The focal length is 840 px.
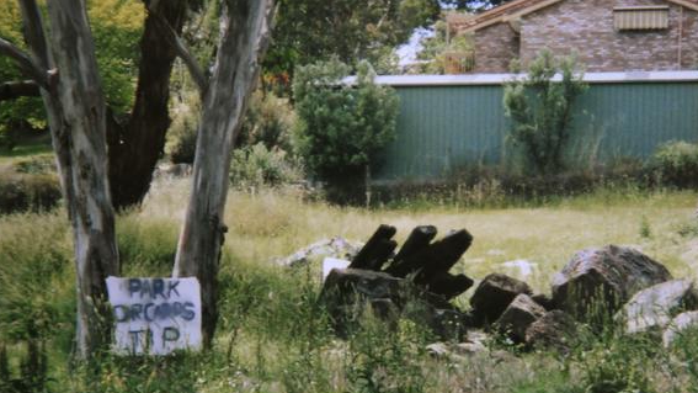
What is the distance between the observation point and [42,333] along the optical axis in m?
6.82

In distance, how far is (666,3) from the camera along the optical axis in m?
24.5

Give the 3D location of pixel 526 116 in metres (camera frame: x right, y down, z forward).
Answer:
(3.69, -1.67, 17.56)

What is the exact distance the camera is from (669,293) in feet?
20.0

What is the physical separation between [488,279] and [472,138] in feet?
38.4

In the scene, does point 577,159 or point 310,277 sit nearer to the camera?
point 310,277

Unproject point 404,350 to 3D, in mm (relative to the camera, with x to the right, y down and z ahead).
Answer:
(353, 981, 5366)

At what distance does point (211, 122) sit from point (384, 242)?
246 centimetres

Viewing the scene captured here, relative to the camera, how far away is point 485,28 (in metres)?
27.9

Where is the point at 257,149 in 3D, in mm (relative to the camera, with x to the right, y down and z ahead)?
(-1831, -940, 16971)

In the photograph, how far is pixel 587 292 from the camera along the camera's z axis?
6539 millimetres

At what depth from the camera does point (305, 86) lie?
710 inches

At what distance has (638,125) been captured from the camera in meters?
17.8

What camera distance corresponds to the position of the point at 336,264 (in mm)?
8644

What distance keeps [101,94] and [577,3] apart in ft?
72.0

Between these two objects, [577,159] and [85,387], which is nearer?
[85,387]

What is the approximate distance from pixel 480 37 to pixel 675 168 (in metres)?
13.2

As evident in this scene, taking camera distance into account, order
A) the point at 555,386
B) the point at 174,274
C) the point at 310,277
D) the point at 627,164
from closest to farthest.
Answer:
the point at 555,386, the point at 174,274, the point at 310,277, the point at 627,164

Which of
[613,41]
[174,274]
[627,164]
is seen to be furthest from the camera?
[613,41]

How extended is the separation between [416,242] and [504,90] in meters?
11.1

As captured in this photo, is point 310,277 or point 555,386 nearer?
point 555,386

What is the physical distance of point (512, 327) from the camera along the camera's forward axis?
634 centimetres

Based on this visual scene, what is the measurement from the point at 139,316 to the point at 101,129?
50.2 inches
